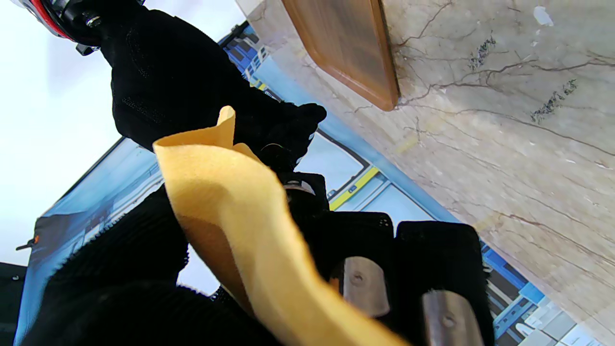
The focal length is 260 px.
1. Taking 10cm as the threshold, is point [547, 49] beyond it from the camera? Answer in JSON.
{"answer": true}
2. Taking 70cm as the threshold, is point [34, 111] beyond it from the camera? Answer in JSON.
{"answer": true}
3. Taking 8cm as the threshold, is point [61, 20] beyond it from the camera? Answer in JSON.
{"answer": true}
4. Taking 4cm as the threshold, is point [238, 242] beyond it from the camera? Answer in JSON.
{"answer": true}
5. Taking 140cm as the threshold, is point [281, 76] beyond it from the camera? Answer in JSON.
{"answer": false}
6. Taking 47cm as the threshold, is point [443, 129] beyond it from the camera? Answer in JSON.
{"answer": false}
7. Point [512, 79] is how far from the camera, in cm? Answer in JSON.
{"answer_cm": 17.5}
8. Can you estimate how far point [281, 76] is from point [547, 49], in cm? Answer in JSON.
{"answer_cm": 80.6}
